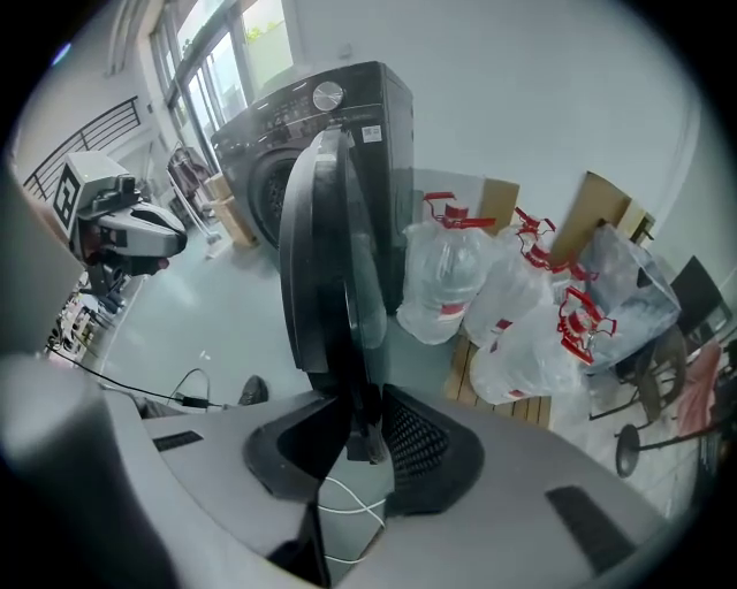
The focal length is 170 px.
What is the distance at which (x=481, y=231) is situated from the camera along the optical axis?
1.334 ft

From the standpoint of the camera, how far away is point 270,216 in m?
0.559

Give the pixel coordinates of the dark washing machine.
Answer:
(363,105)

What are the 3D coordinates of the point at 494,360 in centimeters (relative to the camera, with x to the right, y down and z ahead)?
(42.9, 21.7, 50.3)

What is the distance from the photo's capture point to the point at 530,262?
1.453ft

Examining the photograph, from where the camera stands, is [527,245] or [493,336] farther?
[493,336]

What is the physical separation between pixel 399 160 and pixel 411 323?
0.576 m

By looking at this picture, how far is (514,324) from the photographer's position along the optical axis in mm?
477

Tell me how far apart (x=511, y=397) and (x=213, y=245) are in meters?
2.558

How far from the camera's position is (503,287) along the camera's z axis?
0.520m

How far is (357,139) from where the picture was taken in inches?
11.35

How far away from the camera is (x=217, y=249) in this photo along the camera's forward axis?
1.458m

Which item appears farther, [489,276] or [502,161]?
[502,161]

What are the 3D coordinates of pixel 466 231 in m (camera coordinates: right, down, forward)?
(0.252, -0.170, 0.401)

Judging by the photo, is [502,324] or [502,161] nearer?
[502,324]

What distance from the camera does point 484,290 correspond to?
0.596m

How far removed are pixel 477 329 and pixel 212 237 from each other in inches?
94.89

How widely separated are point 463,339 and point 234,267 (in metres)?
1.728
